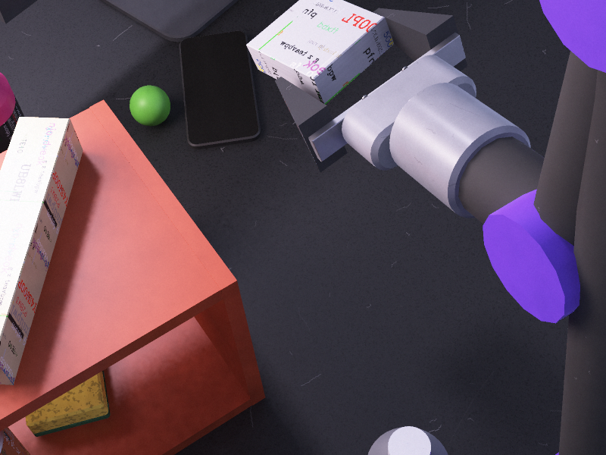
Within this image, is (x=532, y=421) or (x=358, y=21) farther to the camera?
(x=532, y=421)

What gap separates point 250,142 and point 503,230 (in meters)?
0.524

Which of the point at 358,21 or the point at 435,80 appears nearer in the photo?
the point at 435,80

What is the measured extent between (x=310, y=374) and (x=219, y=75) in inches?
14.60

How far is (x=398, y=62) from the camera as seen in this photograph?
41.61 inches

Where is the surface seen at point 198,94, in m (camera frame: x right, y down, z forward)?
(-0.113, -0.144, 1.039)

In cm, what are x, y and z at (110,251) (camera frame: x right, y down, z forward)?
(-14.1, 1.7, 70.2)

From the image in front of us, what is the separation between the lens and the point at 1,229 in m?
0.670

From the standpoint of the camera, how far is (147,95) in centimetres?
99.7

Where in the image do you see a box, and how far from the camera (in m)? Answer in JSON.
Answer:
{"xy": [321, 45], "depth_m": 0.695}

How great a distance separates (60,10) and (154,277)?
572 millimetres

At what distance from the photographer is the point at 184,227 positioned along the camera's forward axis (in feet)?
2.325

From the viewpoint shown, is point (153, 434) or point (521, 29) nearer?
point (153, 434)

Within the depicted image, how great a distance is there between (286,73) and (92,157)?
170 millimetres

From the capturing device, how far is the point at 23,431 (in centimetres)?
82.6

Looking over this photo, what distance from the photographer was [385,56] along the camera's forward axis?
3.488ft

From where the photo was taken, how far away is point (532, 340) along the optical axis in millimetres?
857

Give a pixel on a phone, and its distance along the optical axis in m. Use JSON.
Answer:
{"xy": [218, 90], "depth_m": 1.041}

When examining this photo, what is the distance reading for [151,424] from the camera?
0.822 meters

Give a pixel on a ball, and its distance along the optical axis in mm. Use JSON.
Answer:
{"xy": [150, 105], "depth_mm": 996}
